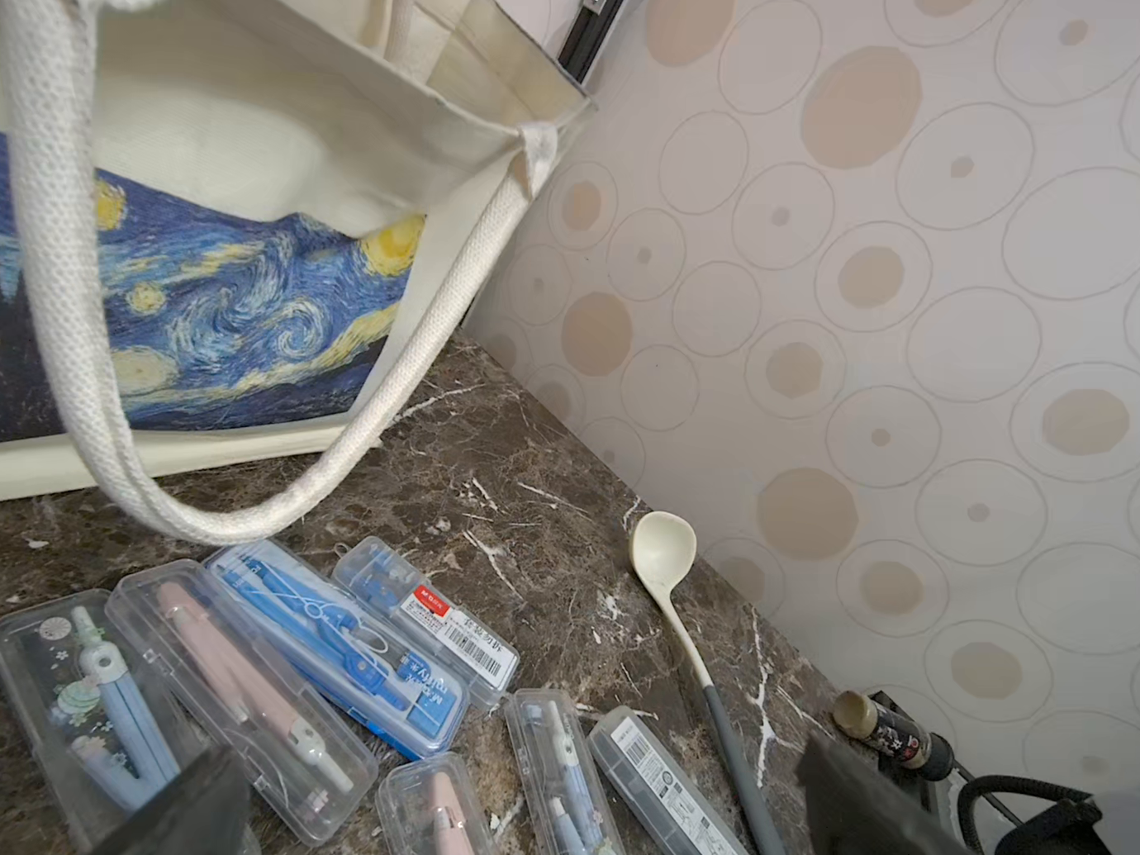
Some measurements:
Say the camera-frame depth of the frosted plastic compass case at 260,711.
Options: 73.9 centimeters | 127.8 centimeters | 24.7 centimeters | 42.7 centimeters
24.7 centimeters
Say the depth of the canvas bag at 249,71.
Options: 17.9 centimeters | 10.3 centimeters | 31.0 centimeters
17.9 centimeters
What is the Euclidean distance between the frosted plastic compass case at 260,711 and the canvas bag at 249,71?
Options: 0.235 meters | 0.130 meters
0.235 meters
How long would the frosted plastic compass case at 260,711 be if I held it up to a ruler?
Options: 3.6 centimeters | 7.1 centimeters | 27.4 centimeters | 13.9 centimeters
13.9 centimeters
